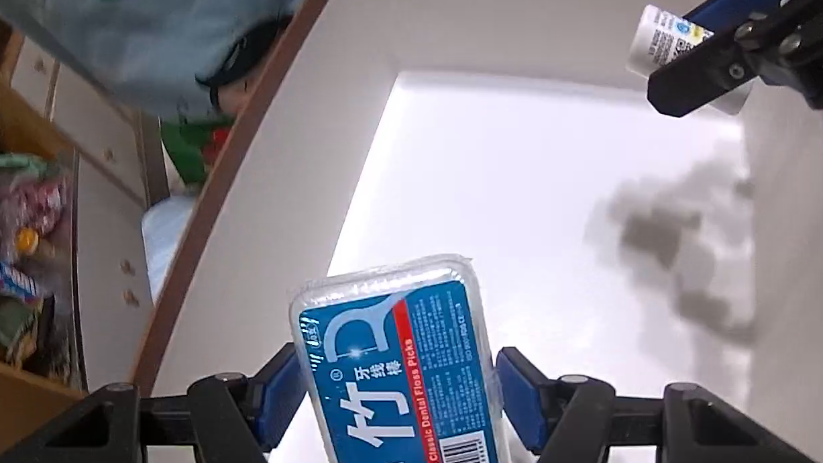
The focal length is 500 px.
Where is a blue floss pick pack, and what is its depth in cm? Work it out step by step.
Pixel: (399, 362)
Endpoints: (313, 407), (494, 370)
Size in the image = sqrt((494 - 313)^2 + (407 - 370)^2) = 185 px
Actual size ≈ 5.3 cm
Depth = focal length * actual size / size in the image = 500 * 5.3 / 185 = 14.3 cm
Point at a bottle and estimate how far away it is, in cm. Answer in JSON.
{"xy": [657, 37], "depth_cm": 15.1}
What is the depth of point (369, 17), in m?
0.284
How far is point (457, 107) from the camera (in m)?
0.320
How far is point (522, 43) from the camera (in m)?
0.288
